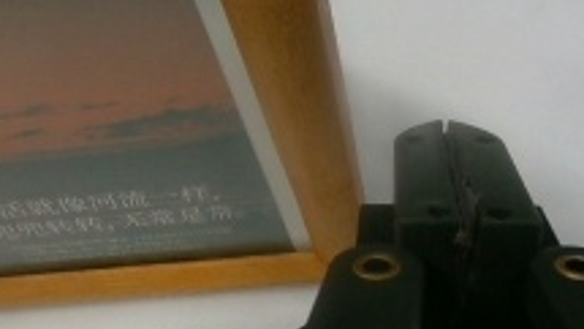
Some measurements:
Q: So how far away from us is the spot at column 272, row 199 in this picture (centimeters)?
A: 13.8 centimeters.
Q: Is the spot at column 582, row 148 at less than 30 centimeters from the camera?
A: Yes.
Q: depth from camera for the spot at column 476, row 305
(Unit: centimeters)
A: 7.8 centimeters.
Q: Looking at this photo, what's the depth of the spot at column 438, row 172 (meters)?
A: 0.089 meters.
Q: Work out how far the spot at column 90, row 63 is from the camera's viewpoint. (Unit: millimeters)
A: 110 millimeters.
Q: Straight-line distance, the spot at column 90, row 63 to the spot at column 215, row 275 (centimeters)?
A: 7.3 centimeters.
